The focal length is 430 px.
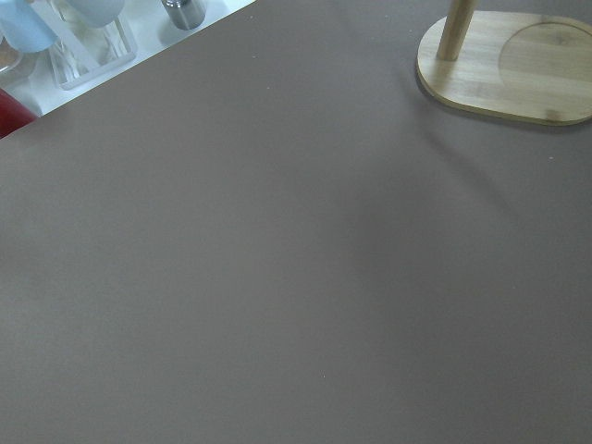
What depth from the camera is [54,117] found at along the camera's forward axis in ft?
1.82

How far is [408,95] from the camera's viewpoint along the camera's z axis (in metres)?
0.50

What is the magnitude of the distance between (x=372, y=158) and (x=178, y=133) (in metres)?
0.24

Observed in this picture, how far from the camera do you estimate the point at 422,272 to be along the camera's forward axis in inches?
17.38

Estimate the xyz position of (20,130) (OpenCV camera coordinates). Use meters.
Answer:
(-0.357, -0.121, 0.555)

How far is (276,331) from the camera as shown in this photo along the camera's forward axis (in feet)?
1.45

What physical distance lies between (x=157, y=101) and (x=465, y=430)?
1.640ft

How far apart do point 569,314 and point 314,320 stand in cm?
24.7

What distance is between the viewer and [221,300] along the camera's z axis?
45.9 cm

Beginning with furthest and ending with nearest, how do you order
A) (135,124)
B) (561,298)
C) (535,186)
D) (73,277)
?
(135,124)
(73,277)
(535,186)
(561,298)

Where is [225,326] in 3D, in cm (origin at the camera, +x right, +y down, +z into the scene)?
(-7.5, 10.6, 45.1)

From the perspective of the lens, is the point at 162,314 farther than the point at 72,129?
No

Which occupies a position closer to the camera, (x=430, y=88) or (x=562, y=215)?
(x=562, y=215)

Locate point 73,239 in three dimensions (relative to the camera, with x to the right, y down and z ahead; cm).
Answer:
(-26.0, 1.7, 50.2)

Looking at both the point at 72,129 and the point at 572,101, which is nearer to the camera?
the point at 572,101

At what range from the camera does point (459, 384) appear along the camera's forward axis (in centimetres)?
40.8

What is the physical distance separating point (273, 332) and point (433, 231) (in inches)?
7.77

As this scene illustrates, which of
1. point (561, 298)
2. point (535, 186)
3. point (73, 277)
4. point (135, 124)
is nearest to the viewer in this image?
point (561, 298)

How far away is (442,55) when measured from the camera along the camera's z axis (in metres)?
0.49

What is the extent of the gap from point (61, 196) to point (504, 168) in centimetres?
51.1

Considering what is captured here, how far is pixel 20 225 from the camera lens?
1.692 ft

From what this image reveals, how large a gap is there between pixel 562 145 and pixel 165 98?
18.27 inches

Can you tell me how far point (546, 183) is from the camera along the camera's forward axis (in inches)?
17.78
